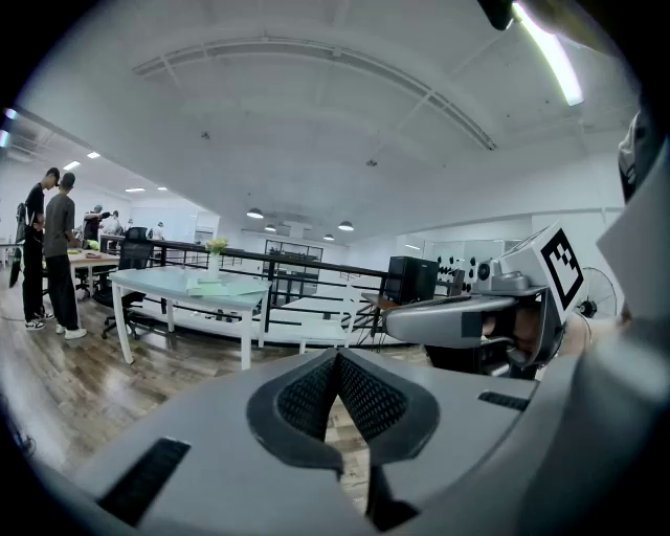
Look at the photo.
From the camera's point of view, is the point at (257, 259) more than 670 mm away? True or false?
True
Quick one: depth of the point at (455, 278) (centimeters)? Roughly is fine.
Roughly 253 cm.
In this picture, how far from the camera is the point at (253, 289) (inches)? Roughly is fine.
It's about 43 in away.
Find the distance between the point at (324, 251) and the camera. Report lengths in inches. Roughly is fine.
261 in.
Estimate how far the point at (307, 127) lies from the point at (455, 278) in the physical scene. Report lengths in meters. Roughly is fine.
It comes to 4.04 m.
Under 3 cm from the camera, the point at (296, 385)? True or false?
False
